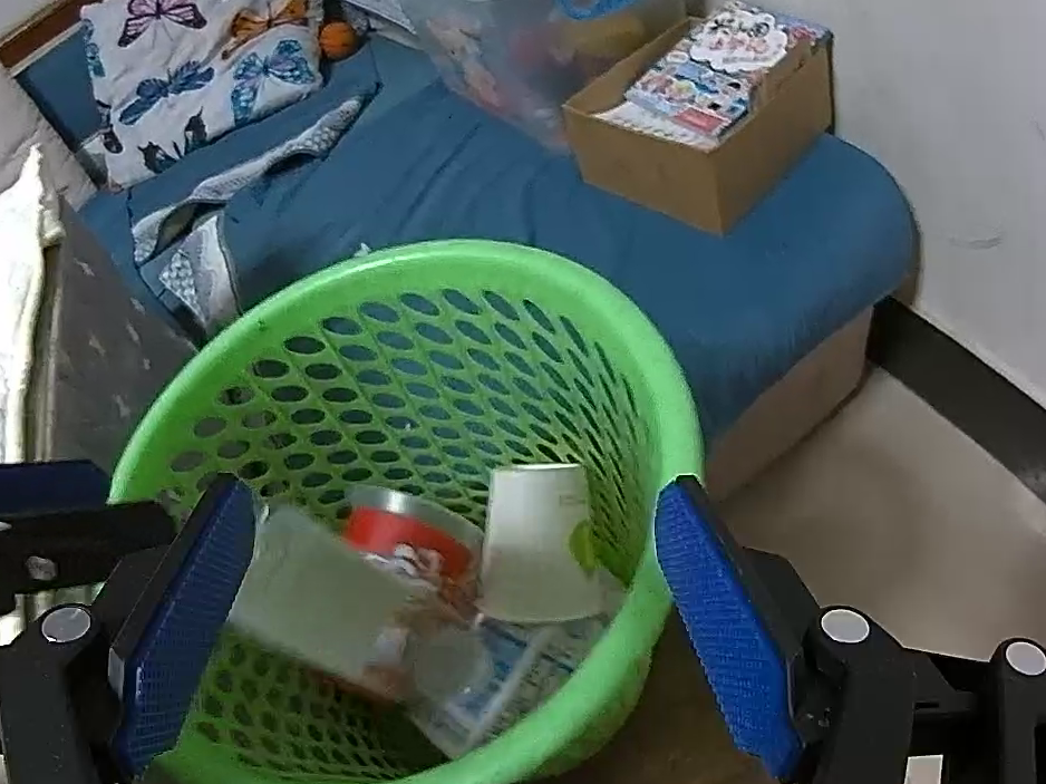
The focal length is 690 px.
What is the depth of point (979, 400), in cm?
69.0
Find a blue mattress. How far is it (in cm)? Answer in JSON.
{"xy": [560, 212], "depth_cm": 78.4}
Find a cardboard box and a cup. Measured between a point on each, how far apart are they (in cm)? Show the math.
Cardboard box: at (705, 123), depth ≈ 68.4 cm
Cup: at (539, 535), depth ≈ 35.0 cm
Offset across the image ≈ 38.9 cm
Depth offset = 68.4 − 35.0 = 33.4 cm
Total distance = √(offset across the image² + depth offset²) = √(38.9² + 33.4²) = 51.3 cm
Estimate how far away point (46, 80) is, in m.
1.427
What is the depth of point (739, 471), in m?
0.781
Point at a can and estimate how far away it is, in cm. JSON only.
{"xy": [409, 535], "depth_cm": 36.2}
